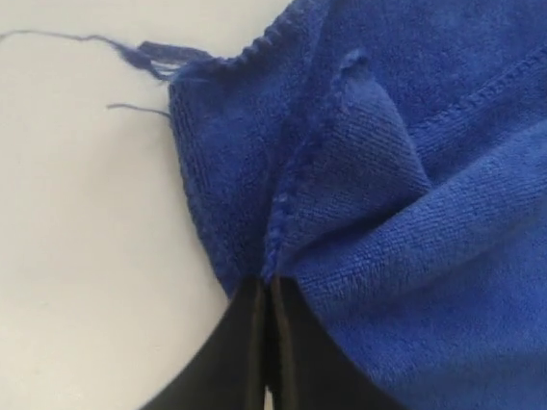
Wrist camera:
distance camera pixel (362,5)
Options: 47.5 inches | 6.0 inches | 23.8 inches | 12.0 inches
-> 6.0 inches
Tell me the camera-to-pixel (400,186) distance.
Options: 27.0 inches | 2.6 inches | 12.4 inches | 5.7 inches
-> 5.7 inches
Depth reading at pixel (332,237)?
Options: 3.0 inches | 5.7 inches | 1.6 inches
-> 5.7 inches
